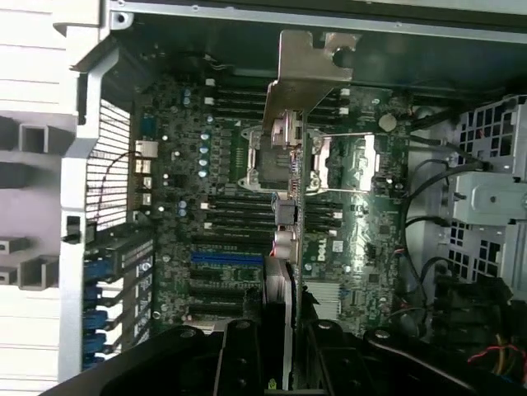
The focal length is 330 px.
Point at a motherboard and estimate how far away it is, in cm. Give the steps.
Location: (218, 173)
Edges: (136, 203), (398, 213)
Apparent size = √((398 − 136)² + (213 − 203)²) = 262 px
Physical size ≈ 29.7 cm
Depth = focal length × physical size / apparent size = 330 × 29.7 / 262 = 37.4 cm
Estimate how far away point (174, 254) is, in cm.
37.6
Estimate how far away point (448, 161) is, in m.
0.386
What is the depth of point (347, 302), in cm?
38.2
